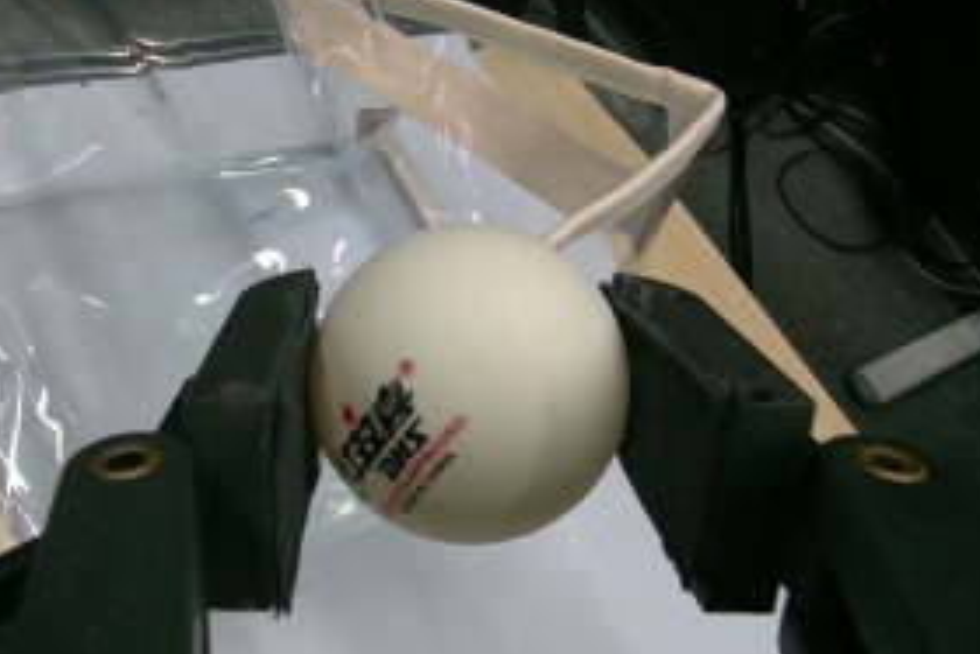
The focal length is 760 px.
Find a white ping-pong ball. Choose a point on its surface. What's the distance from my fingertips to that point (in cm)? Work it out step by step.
Where the fingertips would meet: pixel (461, 333), depth ≈ 11.2 cm
White ping-pong ball: pixel (467, 361), depth ≈ 7.6 cm
Ahead = object depth - fingertip depth = 7.6 - 11.2 = -3.6 cm
Right of the fingertips ≈ -0.2 cm
Down from the fingertips ≈ 0.1 cm
Total distance = √(ahead² + right² + down²) = √((-3.6)² + (-0.2)² + 0.1²) = 3.6 cm
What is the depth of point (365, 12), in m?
0.283
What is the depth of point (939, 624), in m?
0.049
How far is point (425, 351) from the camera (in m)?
0.077
